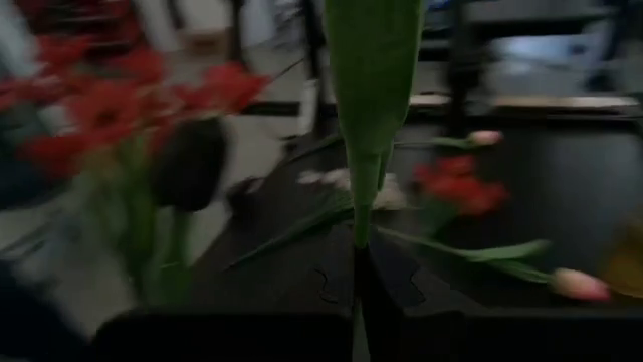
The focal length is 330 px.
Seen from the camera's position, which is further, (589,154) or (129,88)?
(589,154)

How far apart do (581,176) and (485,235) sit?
0.25 meters

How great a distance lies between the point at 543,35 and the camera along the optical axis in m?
1.05

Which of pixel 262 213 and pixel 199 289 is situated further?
pixel 262 213

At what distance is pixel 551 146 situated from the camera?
2.182ft

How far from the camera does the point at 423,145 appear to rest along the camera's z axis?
0.72 m

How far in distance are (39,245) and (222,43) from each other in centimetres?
408.5

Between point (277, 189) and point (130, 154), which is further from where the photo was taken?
point (277, 189)

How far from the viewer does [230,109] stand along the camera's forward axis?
22.4 cm

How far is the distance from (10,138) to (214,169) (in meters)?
2.10

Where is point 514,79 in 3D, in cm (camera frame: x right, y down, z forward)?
(182.3, -98.6, 309.8)

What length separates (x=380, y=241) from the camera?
0.292ft

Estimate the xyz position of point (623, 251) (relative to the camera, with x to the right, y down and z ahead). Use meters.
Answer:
(0.345, 0.080, 0.373)

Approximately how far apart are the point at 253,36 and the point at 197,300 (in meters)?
5.34

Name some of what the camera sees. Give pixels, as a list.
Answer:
- broad leaf [367, 121]

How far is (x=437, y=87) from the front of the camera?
0.96 m

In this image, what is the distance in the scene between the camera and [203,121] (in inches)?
7.83

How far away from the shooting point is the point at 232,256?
513 mm
